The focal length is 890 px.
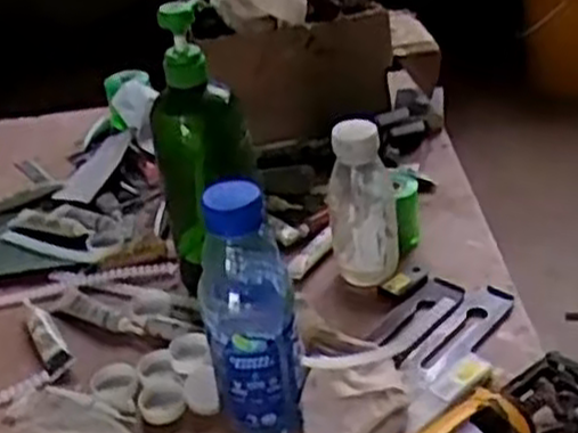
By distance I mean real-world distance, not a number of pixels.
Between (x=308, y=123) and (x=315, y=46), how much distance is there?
0.117 metres

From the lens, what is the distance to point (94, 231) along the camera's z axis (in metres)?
0.906

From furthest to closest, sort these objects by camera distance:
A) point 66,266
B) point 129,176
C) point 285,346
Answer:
point 129,176, point 66,266, point 285,346

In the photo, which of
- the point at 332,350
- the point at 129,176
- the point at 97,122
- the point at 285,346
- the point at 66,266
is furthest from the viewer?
the point at 97,122

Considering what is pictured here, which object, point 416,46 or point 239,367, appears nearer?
point 239,367

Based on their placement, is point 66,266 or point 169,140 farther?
point 66,266

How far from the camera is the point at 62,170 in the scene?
1.042 metres

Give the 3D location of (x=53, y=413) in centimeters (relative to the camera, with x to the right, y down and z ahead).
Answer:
(-17.1, 14.3, 66.6)

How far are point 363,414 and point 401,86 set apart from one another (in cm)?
69.9

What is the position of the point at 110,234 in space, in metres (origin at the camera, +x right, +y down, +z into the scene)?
(-0.177, 0.017, 0.899)

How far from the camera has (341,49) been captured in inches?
39.46

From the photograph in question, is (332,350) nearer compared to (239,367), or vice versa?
(239,367)

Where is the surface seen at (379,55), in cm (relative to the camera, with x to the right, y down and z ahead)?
(10.3, -18.5, 101.3)

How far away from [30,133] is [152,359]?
0.500 meters

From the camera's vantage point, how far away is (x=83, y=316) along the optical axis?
0.799 metres

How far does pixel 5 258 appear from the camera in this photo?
897 millimetres

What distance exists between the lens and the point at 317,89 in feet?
3.436

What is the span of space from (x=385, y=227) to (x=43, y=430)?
1.062ft

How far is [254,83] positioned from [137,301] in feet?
1.153

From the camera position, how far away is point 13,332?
2.602 ft

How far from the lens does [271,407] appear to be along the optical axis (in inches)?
24.61

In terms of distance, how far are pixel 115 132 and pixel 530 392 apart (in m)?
0.649

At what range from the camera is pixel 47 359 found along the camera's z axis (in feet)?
2.476
